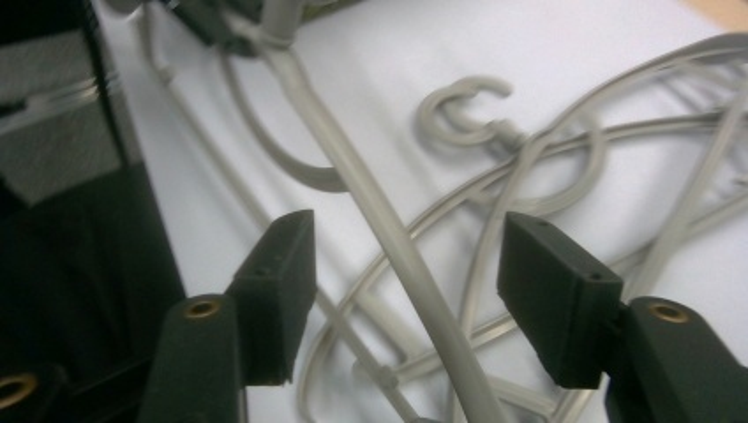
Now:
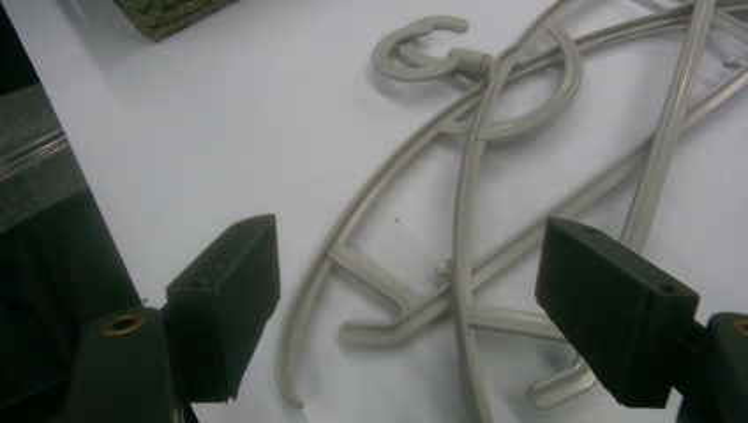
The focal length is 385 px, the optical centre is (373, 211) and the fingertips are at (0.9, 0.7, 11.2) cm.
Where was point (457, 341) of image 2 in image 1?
[450, 388]
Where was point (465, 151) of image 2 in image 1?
[488, 219]
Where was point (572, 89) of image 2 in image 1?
[595, 175]
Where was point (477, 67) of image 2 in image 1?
[512, 142]
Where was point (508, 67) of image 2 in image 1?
[541, 148]
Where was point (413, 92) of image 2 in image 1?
[451, 152]
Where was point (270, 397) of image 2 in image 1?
[289, 411]
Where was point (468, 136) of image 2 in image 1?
[493, 206]
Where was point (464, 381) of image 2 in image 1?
out of view
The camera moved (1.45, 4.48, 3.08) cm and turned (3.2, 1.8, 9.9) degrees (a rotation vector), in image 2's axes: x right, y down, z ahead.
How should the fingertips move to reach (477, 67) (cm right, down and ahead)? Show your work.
In image 1: (512, 142)
Lens distortion: small
With the camera's turn undone = (512, 142) rotated by (-3.2, -1.8, -9.9) degrees = (485, 143)
Parallax in y = 143 − 67 = 76 px
Pixels from centre = 143 − 211 = -68 px
Depth = (focal length × move down − pixels from centre × move ahead) ÷ parallax = (385 × 4.48 − (-68) × 3.08) ÷ 76 = (1724.8 − (-209.44)) ÷ 76 = 1934.24 ÷ 76 = 25.5 cm
Right of the camera = (x − centre x) × depth ÷ focal length = (477 − 373) × 25.5 ÷ 385 = 6.9 cm
Down from the camera = (y − centre y) × depth ÷ focal length = (67 − 211) × 25.5 ÷ 385 = -9.5 cm
From the fingertips = (right, down, depth) − fingertips = (6.9, -9.5, 25.5) − (0.9, 0.7, 11.2) = (6.0, -10.2, 14.3) cm
If I closed now, would that point be between the fingertips? no
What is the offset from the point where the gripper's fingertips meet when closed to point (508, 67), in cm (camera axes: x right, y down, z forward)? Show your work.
In image 1: (541, 148)
Lens distortion: small
With the camera's turn undone = (541, 148) rotated by (-3.2, -1.8, -9.9) degrees = (514, 144)
Parallax in y = 144 − 67 = 77 px
Pixels from centre = 144 − 211 = -67 px
Depth = (focal length × move down − pixels from centre × move ahead) ÷ parallax = (385 × 4.48 − (-67) × 3.08) ÷ 77 = (1724.8 − (-206.36)) ÷ 77 = 1931.16 ÷ 77 = 25.1 cm
Right of the camera = (x − centre x) × depth ÷ focal length = (508 − 373) × 25.1 ÷ 385 = 8.8 cm
Down from the camera = (y − centre y) × depth ÷ focal length = (67 − 211) × 25.1 ÷ 385 = -9.4 cm
From the fingertips = (right, down, depth) − fingertips = (8.8, -9.4, 25.1) − (0.9, 0.7, 11.2) = (7.9, -10.1, 13.9) cm
If I closed now, would that point be between the fingertips? no
